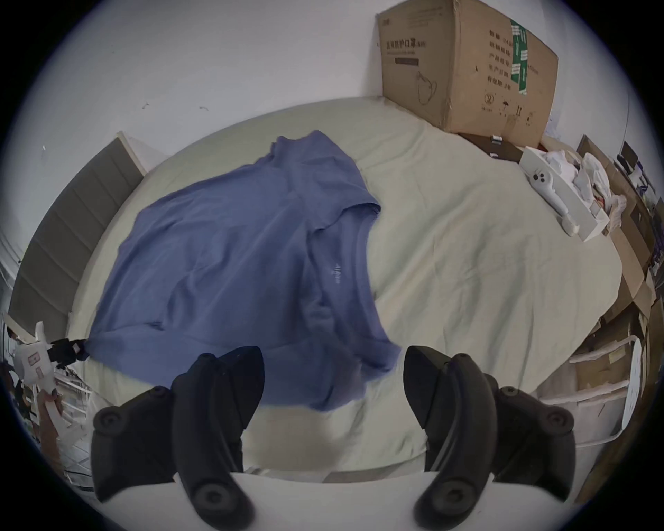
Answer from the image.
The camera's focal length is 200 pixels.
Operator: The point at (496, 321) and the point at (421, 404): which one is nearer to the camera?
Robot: That would be the point at (421, 404).
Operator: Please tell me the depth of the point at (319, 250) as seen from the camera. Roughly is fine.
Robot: About 22 centimetres from the camera.
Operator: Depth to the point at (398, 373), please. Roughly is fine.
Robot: Maybe 15 centimetres.
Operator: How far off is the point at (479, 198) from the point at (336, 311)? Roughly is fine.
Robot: Roughly 29 centimetres in a straight line.
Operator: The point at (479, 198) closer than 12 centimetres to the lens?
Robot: No
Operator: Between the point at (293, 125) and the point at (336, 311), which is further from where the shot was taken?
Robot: The point at (293, 125) is deeper.
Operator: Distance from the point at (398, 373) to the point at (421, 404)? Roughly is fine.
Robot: It's about 8 centimetres.
